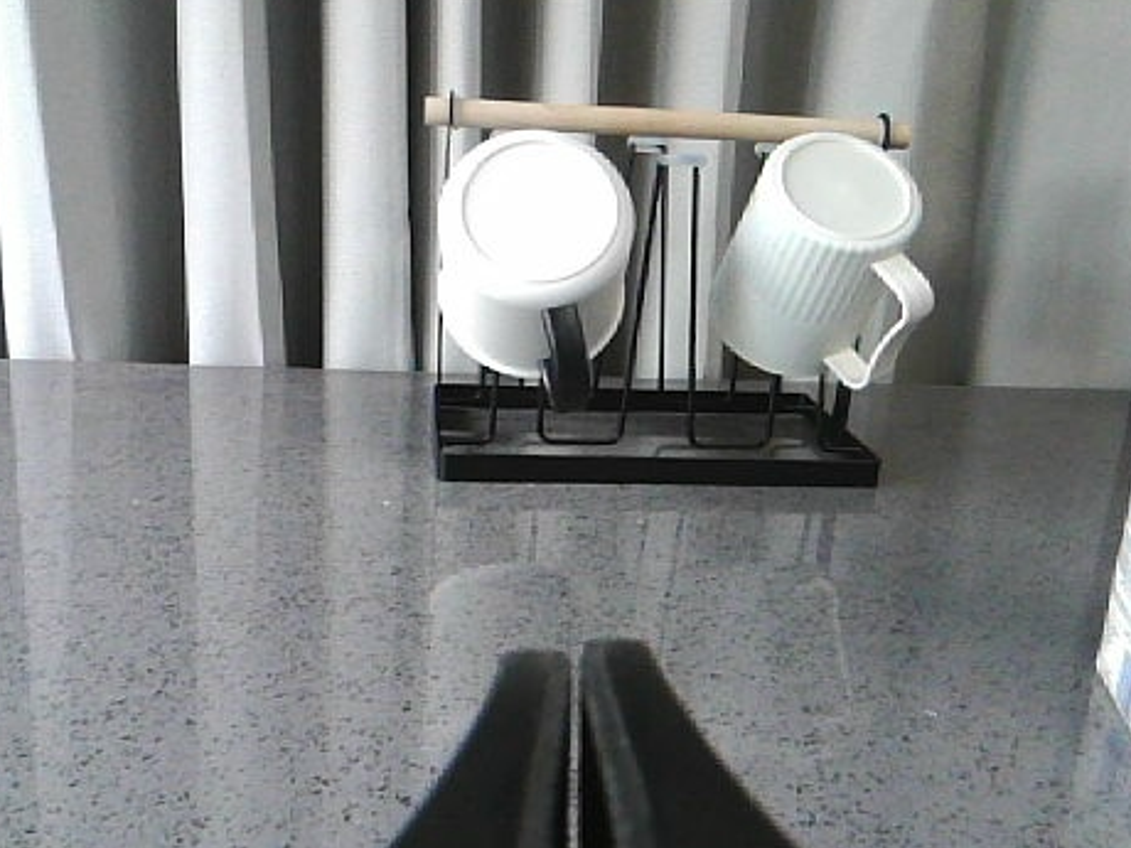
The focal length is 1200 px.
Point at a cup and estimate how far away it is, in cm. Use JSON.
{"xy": [812, 261], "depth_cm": 55.3}
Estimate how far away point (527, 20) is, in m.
0.74
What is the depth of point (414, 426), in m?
0.66
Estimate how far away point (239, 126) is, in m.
0.71
